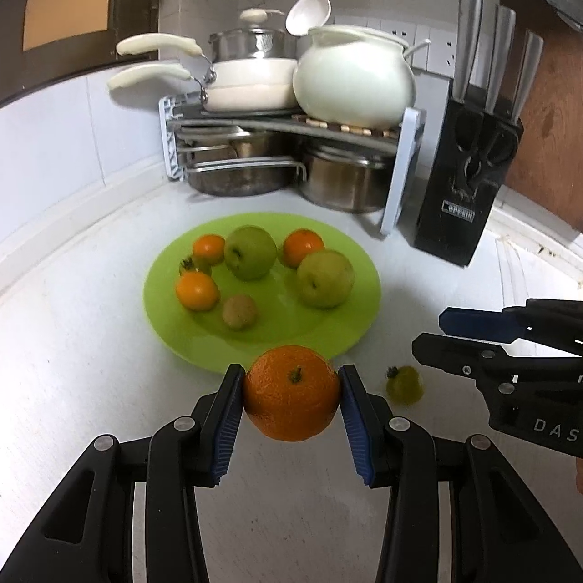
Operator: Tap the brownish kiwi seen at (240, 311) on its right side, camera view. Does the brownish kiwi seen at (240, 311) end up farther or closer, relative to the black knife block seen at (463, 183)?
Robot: farther
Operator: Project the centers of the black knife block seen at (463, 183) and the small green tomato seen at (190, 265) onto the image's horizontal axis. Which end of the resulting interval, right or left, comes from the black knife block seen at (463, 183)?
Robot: right
